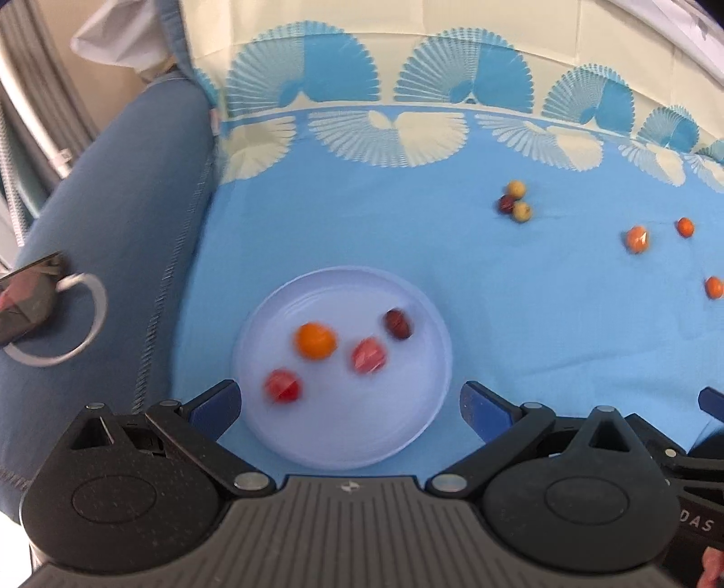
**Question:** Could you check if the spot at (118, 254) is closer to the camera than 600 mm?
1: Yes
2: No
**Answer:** 1: Yes

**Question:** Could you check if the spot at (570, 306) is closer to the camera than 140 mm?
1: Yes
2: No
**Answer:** 2: No

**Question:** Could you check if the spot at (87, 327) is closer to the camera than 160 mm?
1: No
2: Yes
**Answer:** 1: No

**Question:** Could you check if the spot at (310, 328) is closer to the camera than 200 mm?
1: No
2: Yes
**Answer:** 1: No

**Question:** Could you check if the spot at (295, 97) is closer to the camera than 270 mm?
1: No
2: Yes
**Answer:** 1: No

